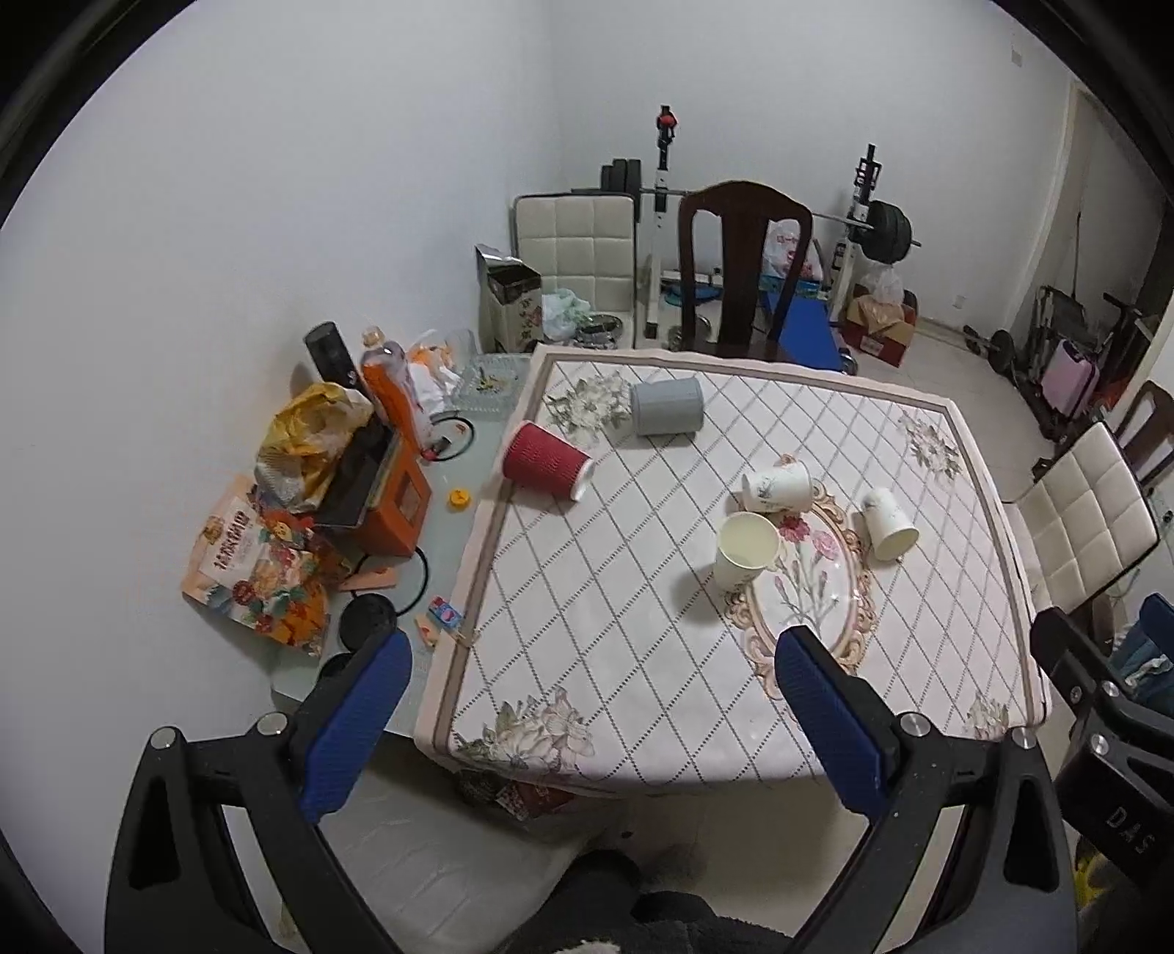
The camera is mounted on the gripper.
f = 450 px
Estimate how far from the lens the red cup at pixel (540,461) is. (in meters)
Maybe 0.590 m.
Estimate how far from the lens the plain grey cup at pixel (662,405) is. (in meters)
Maybe 0.640 m.
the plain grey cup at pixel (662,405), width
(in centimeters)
About 10.6 cm.
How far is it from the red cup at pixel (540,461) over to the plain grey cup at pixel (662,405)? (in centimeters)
My estimate is 19.8 cm.
